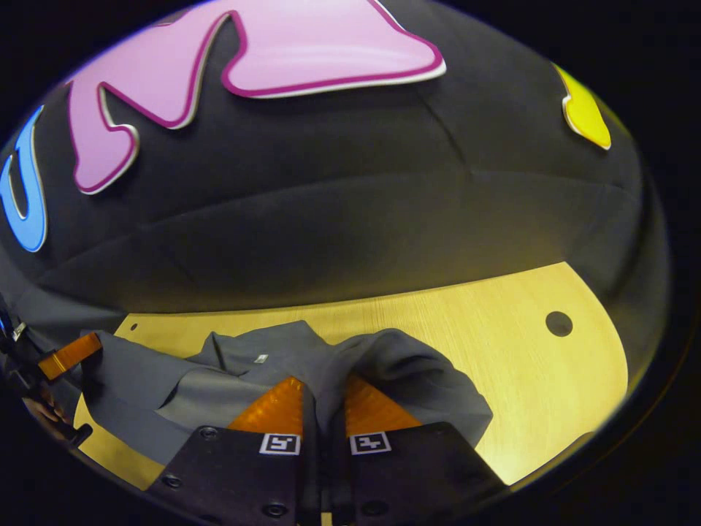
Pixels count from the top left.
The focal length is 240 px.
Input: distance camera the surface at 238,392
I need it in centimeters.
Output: 13 cm
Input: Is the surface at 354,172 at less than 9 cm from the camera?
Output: No
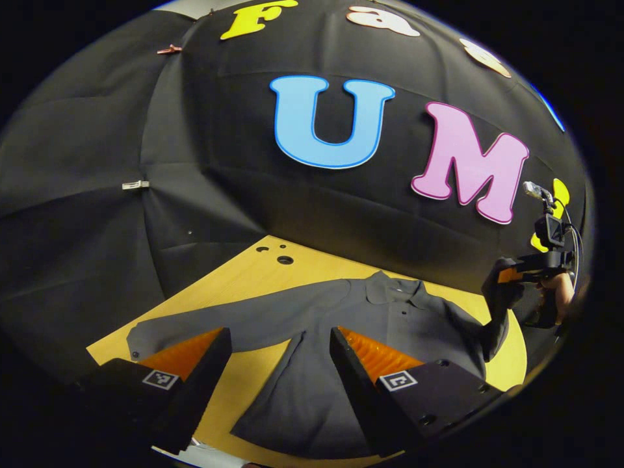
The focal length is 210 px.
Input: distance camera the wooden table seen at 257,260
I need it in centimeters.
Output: 61 cm
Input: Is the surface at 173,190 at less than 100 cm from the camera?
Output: Yes
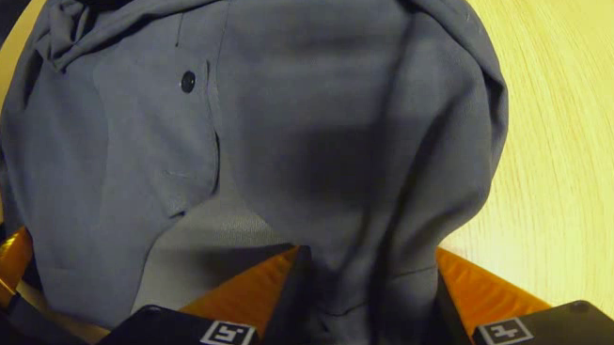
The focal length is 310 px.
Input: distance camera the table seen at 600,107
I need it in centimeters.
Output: 13 cm
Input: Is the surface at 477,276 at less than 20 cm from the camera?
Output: Yes
